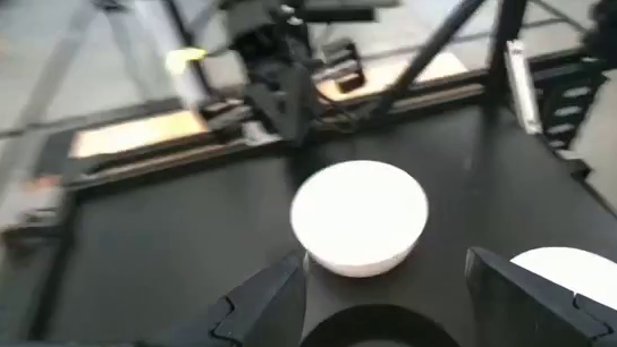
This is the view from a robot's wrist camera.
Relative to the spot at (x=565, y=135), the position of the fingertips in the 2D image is lower.
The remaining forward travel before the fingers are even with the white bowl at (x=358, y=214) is 34.9 centimeters.
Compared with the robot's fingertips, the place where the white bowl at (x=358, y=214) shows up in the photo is higher.
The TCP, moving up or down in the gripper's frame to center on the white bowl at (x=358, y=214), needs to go 12.3 centimeters down.
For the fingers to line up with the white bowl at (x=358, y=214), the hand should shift 0.7 centimeters to the left.
